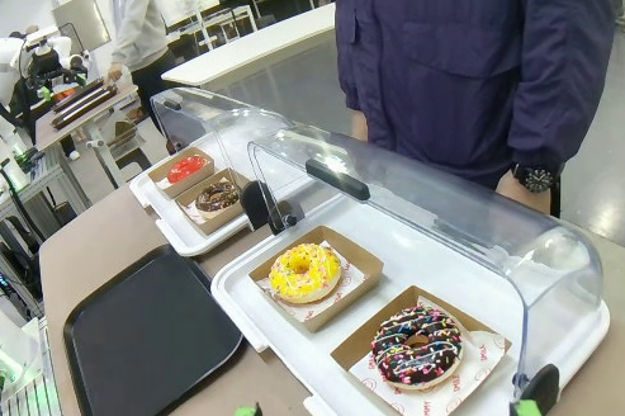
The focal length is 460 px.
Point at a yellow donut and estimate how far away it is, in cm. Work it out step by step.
Pixel: (304, 275)
Edges: (272, 289), (338, 259)
Apparent size = sqrt((338 - 272)^2 + (289 - 259)^2) = 72 px
True size ≈ 9.0 cm
Depth = focal length * true size / apparent size = 460 * 9.0 / 72 = 57.5 cm
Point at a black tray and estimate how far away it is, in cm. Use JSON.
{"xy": [148, 338], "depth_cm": 62.2}
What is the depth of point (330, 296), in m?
0.559
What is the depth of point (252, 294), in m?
0.636
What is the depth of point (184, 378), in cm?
54.3
